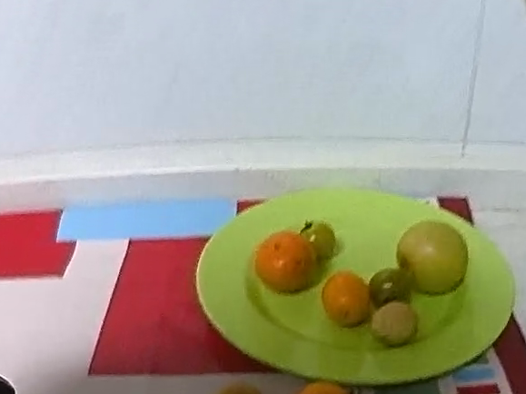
The picture puts the brownish-green fruit at [431, 248] at a depth of 36.9 cm.
The distance of the brownish-green fruit at [431, 248] from the green plate at [290, 334] is about 10.9 cm.
From the lens, the green plate is about 34.9 cm away.
